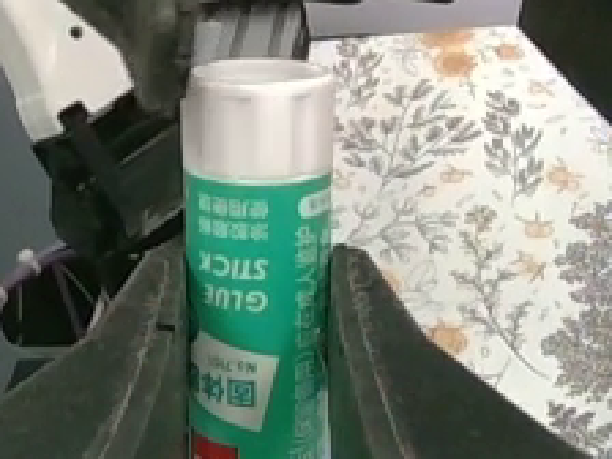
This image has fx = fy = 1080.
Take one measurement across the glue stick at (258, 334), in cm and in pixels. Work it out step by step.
True span ~ 1.3 cm
Edge pixels: (189, 334), (321, 334)
Span in the image = 321 - 189 = 132 px
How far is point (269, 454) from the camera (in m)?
0.139
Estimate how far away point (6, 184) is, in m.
0.731
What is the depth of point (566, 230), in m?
0.602
